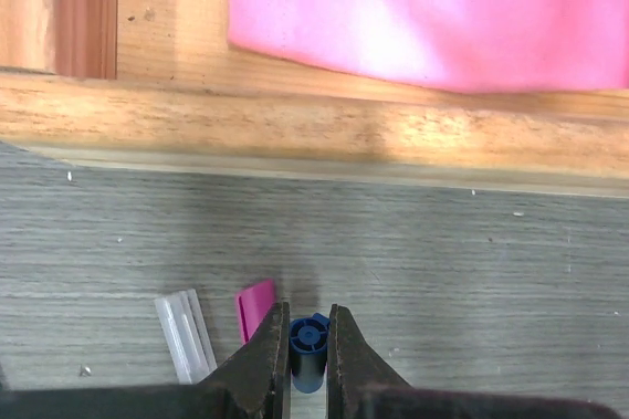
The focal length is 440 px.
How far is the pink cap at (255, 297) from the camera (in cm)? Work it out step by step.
True size ≈ 2.1 cm
Endpoints: (238, 323), (269, 278)
Size in pixels = √((269 - 238)² + (323 - 278)²) = 55 px
Depth = focal length × true size / size in pixels = 440 × 2.1 / 55 = 16.8 cm
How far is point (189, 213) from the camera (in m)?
0.160
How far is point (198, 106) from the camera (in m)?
0.107
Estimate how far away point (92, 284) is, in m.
0.157
